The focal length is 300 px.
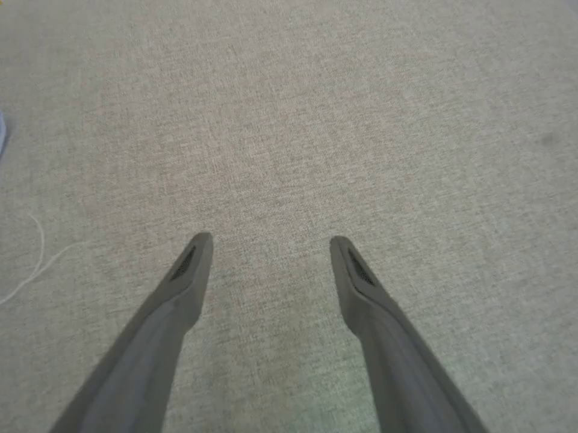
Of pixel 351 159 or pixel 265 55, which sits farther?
pixel 265 55

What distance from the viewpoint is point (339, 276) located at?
0.320 ft

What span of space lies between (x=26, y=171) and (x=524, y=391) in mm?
238

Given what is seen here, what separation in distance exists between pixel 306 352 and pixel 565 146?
0.168 metres

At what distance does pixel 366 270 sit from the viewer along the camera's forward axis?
94 mm

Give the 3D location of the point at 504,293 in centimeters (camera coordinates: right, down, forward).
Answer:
(8.9, 3.2, 12.9)

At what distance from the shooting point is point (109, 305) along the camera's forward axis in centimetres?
11.4

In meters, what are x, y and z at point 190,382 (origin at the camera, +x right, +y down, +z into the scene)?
(-0.036, 0.062, 0.107)

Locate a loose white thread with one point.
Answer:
(26,281)

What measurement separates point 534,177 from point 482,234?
0.045 metres

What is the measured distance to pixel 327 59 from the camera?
0.561ft

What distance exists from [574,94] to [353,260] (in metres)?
0.183

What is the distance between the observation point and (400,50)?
0.581 feet

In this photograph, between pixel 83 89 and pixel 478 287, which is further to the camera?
pixel 83 89

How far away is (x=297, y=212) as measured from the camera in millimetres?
134

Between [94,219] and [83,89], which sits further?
[83,89]

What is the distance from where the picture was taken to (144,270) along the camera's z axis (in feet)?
0.393

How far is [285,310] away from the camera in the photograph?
11.9 centimetres
